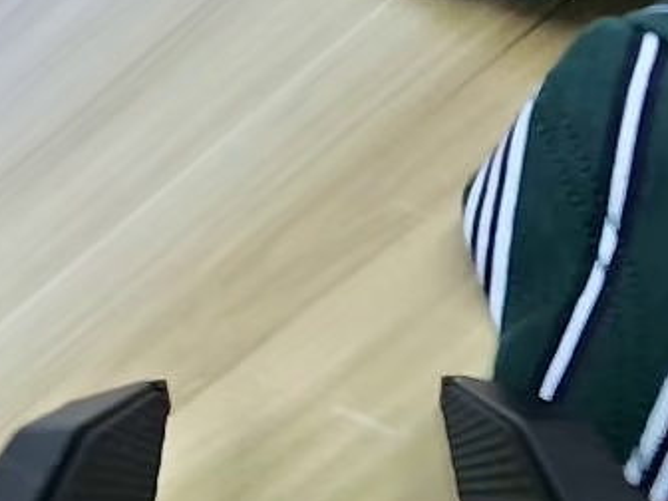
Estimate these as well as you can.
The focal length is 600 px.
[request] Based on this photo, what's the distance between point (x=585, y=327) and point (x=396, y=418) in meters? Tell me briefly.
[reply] Best guess: 0.037 m.
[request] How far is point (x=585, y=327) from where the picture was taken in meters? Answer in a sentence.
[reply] Its depth is about 0.106 m.
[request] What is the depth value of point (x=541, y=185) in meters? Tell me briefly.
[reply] Around 0.124 m.
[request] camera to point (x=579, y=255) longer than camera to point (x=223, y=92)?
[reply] Nope.
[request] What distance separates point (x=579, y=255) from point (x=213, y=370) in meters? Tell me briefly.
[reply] Around 0.084 m.
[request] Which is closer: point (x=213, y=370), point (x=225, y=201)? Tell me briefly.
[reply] Looks like point (x=213, y=370).
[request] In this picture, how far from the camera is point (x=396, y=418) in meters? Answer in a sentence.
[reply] I'd say 0.118 m.
